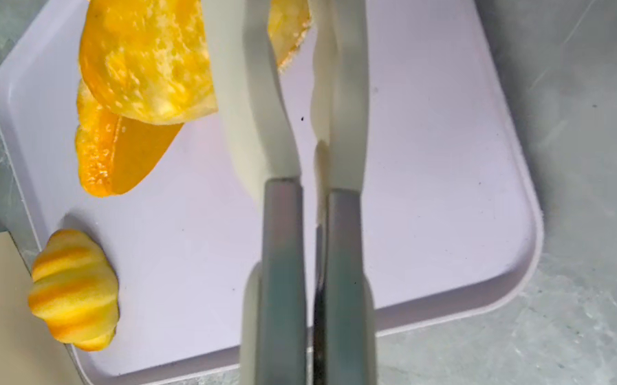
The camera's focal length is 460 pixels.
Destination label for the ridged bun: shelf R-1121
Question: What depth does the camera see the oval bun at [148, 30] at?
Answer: Estimated at 16.0 cm.

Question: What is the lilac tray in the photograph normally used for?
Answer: It is normally used for holding or carrying items such as food.

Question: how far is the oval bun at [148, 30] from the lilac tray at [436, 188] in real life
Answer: ~13.7 cm

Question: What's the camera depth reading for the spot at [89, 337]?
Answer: The depth is 34.8 cm.

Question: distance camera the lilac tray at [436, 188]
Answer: 22.1 cm, roughly.

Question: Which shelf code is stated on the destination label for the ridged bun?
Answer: R-1121

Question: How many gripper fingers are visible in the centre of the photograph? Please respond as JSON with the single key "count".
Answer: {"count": 2}

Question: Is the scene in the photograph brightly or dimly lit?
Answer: Brightly lit

